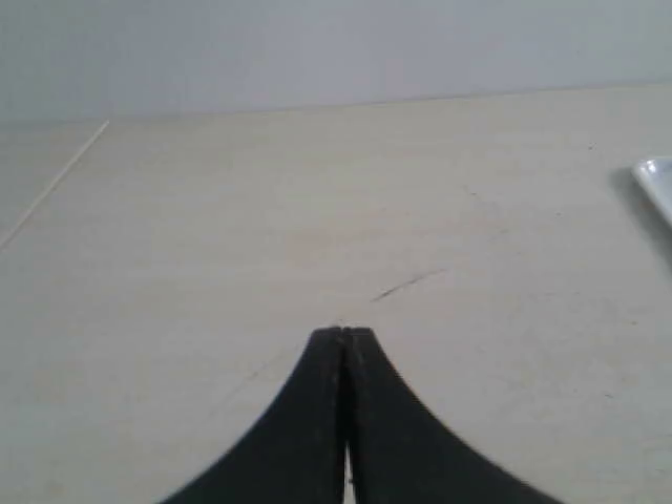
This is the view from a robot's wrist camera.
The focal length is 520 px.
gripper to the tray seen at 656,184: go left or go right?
right
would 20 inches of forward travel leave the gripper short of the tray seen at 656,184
no
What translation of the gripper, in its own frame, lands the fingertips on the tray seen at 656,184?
10.8 inches right, 1.9 inches down and 13.0 inches forward
